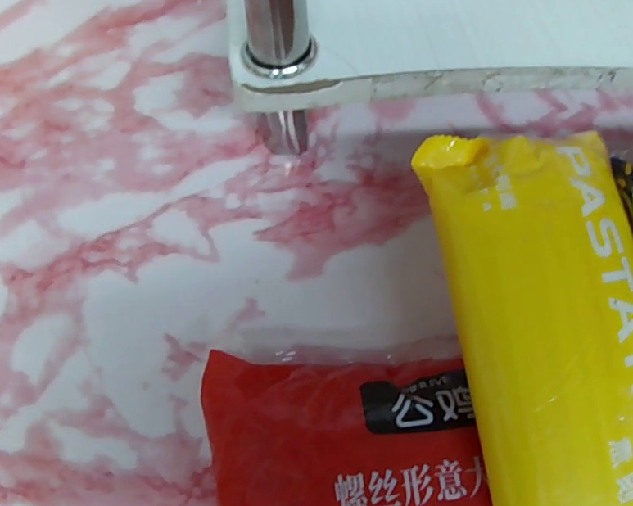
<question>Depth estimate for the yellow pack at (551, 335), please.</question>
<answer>~162 mm.</answer>
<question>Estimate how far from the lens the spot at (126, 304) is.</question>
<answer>~241 mm.</answer>
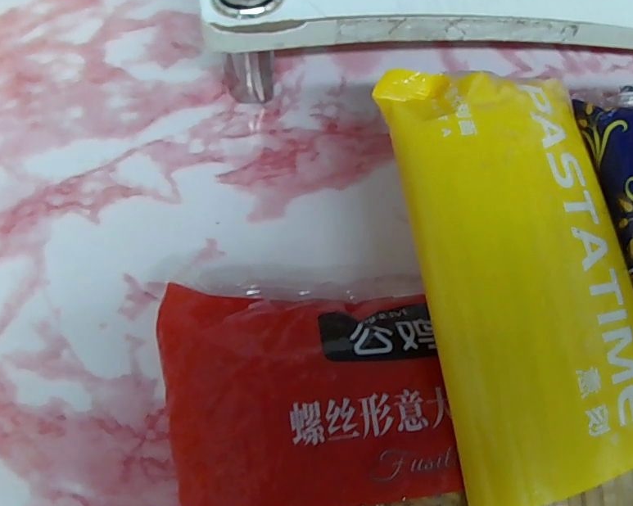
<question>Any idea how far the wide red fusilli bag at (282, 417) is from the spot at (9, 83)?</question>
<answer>~245 mm.</answer>
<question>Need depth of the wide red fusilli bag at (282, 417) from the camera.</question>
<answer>~166 mm.</answer>
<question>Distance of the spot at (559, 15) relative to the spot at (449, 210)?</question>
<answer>~130 mm.</answer>
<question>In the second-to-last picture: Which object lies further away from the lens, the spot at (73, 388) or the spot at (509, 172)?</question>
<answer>The spot at (73, 388).</answer>
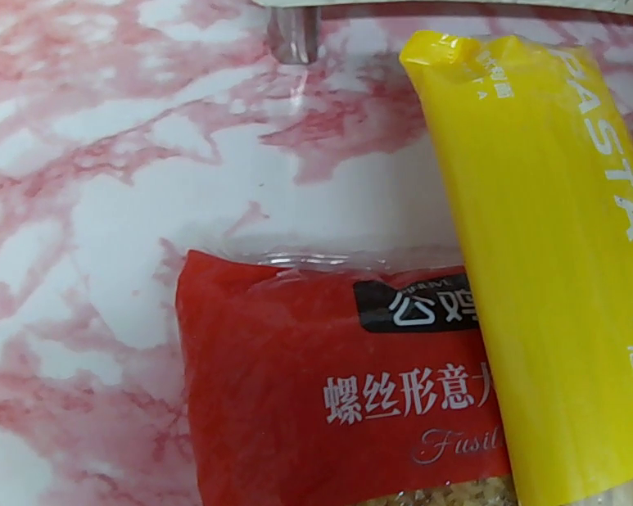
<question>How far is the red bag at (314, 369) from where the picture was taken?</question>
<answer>~157 mm.</answer>
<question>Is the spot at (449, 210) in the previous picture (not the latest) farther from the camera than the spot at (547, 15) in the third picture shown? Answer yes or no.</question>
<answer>No.</answer>
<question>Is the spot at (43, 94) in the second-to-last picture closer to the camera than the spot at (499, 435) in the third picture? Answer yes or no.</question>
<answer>No.</answer>
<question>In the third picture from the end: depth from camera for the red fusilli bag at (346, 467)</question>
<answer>~170 mm.</answer>
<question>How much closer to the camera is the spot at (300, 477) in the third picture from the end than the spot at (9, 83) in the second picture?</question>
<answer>97 mm.</answer>
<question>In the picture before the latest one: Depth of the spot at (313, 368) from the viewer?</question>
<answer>~174 mm.</answer>
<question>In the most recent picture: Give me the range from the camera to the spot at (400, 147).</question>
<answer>~238 mm.</answer>
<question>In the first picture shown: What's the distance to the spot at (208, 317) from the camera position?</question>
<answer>~239 mm.</answer>
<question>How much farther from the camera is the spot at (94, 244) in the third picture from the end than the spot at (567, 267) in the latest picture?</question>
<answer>106 mm.</answer>
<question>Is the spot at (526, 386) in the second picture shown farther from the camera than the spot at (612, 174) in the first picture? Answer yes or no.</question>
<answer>No.</answer>
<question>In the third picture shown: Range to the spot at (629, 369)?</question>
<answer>~137 mm.</answer>
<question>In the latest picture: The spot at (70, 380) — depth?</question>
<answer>~197 mm.</answer>
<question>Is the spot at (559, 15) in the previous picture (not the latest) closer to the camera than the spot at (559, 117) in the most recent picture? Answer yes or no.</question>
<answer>No.</answer>
